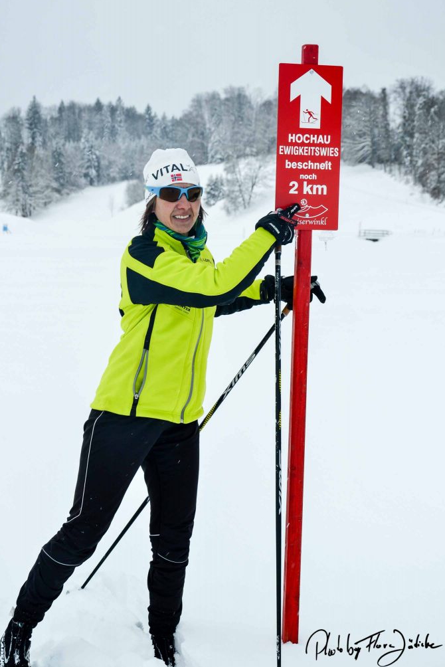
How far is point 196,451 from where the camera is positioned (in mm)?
2234

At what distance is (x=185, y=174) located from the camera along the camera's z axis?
208 cm

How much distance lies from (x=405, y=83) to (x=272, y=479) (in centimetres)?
5781

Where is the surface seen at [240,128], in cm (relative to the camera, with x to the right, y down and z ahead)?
(188, -2114, 5599)

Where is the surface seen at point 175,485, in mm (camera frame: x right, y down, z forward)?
(-185, 602, 2148)

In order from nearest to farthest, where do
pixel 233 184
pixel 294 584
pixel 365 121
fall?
pixel 294 584
pixel 233 184
pixel 365 121

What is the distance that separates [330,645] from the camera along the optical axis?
2.29 metres

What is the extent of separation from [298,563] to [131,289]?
1320mm

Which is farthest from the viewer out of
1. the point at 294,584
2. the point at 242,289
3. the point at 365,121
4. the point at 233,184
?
the point at 365,121

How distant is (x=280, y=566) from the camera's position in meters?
2.08

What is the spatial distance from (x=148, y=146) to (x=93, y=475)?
82516 millimetres

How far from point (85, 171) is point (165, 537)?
256 ft

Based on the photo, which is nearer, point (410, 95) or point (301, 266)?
point (301, 266)

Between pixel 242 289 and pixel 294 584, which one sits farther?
pixel 294 584

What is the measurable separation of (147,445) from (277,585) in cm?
75

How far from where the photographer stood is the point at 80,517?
1.99m

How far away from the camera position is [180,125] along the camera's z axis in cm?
7488

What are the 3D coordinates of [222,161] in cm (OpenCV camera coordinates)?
(-4, -1930, 6102)

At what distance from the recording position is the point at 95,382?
5.64 metres

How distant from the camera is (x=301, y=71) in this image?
2.05 meters

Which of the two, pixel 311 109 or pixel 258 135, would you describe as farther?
pixel 258 135

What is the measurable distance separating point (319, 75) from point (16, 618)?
2354mm

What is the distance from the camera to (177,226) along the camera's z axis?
81.2 inches
